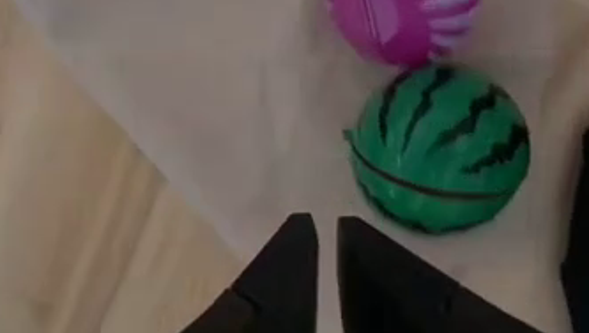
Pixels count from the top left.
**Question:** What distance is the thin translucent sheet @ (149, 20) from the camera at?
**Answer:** 236 mm

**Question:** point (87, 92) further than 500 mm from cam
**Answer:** no

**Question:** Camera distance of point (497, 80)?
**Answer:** 231 mm

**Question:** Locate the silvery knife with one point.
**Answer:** silvery knife not found

